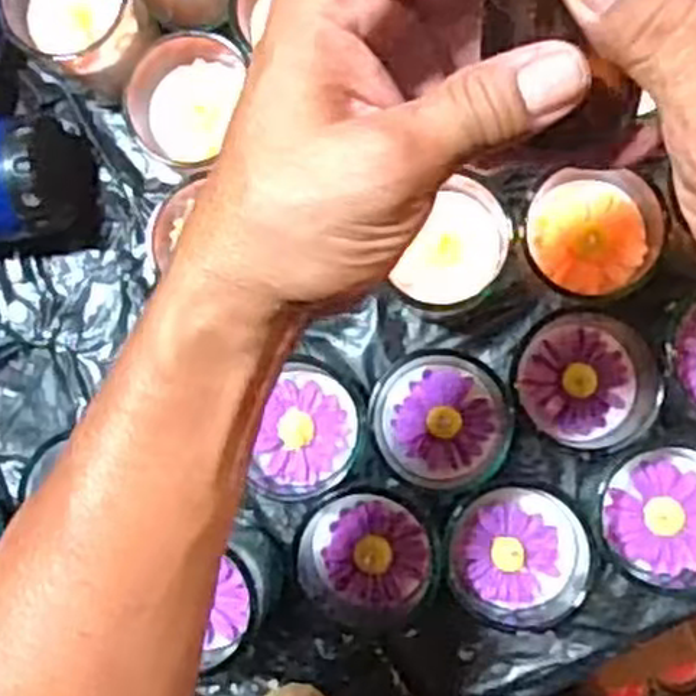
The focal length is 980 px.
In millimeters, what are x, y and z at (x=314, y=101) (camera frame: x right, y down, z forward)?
(-9, -67, 266)

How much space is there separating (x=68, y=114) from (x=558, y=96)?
0.406m

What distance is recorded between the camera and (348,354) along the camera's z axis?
1.903 feet

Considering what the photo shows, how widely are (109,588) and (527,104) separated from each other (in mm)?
185

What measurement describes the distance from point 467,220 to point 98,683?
306 millimetres

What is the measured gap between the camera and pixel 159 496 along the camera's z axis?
294mm

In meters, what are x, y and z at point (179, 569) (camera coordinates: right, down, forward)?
(-0.053, 0.069, 0.303)

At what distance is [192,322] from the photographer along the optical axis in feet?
0.933

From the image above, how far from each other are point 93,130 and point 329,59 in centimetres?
35.8

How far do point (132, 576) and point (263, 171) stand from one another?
128 mm

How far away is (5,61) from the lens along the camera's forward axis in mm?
592

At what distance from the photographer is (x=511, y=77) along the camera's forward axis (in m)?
0.267

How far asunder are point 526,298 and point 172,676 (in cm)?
33.5

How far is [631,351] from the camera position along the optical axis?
509 millimetres

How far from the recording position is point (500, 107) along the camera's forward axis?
267 mm

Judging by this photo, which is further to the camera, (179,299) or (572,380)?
(572,380)

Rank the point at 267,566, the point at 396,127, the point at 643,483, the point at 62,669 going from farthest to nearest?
the point at 267,566 → the point at 643,483 → the point at 62,669 → the point at 396,127

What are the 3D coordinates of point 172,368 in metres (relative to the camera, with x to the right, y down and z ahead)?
(-0.052, 0.006, 0.288)

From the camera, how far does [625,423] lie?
1.661 ft

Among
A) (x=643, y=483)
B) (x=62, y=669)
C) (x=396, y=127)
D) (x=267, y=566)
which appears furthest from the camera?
(x=267, y=566)

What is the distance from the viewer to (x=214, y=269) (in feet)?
0.919

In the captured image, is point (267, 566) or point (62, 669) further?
point (267, 566)

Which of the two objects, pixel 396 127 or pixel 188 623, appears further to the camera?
pixel 188 623
